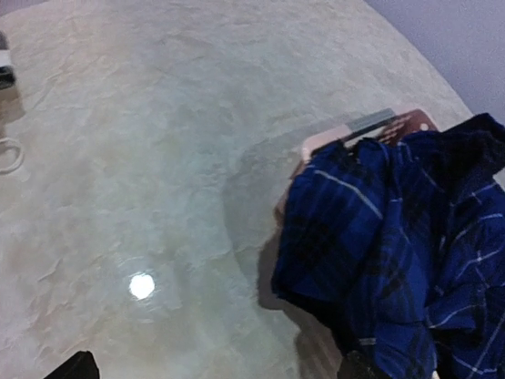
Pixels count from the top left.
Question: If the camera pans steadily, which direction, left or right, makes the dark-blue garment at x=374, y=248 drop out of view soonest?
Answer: Left

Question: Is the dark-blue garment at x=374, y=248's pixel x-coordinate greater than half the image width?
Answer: Yes

